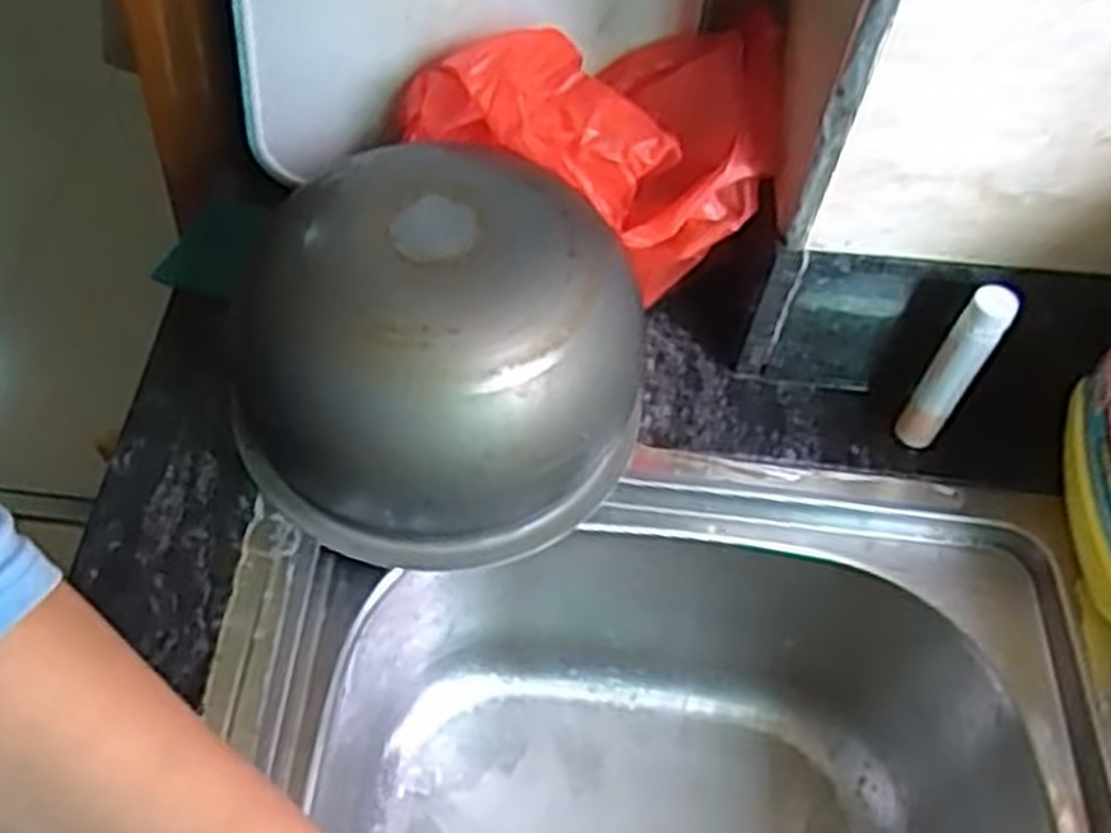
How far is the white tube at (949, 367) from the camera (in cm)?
57.6
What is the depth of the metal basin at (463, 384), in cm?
57.2
